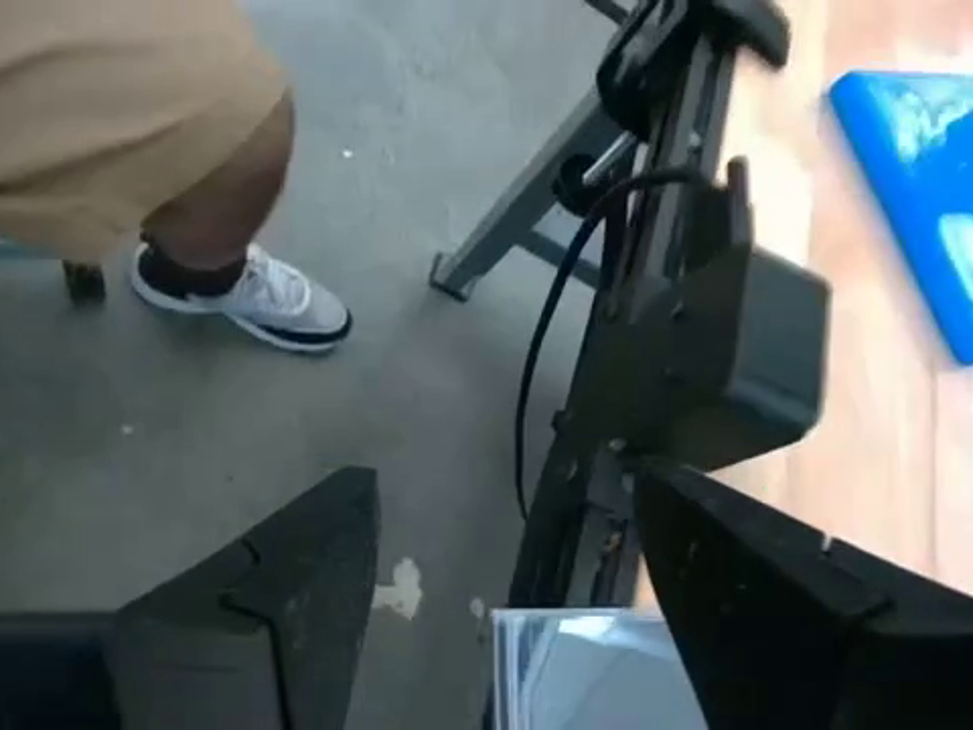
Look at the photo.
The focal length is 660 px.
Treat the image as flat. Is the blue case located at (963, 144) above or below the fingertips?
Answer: Above
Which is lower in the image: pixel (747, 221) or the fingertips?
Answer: The fingertips
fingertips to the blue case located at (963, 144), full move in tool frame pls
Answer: 21.2 centimetres to the right; 4.7 centimetres up; 20.4 centimetres forward
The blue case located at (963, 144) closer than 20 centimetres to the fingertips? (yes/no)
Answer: No
